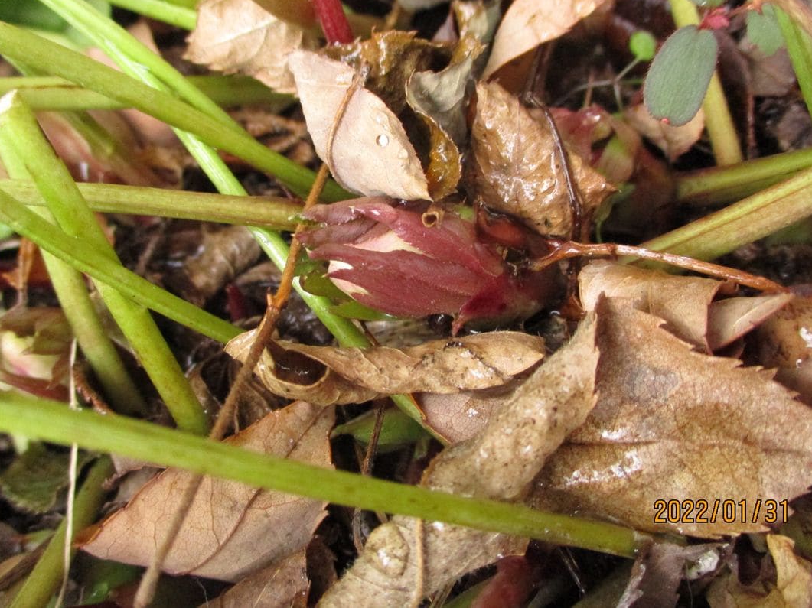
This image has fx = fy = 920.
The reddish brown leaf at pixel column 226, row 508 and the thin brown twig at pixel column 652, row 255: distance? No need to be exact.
7 centimetres
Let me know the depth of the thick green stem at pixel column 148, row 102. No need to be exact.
14 centimetres
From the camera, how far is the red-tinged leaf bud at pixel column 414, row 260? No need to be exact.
13 centimetres
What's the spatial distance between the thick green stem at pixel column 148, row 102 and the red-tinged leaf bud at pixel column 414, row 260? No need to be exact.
5 centimetres
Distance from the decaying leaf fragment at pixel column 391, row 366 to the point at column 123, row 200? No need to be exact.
5 centimetres
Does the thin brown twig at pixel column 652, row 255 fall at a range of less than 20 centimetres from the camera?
Yes
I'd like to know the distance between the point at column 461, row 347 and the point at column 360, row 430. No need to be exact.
2 centimetres
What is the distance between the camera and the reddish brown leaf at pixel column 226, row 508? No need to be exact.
13 centimetres
